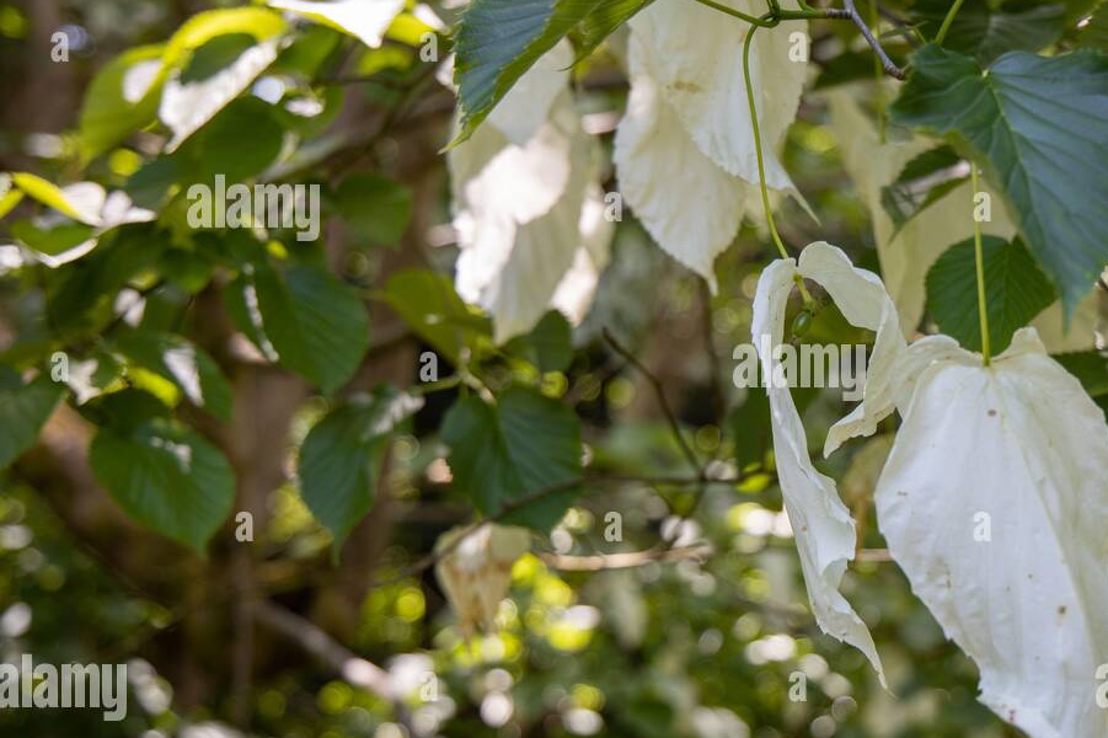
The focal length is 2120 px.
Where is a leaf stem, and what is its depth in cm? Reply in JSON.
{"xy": [763, 156], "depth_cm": 59.8}
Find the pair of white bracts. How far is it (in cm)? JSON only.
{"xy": [974, 517], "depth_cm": 50.3}
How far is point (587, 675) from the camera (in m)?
1.699
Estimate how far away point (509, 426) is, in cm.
81.1
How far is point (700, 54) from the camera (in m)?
0.620
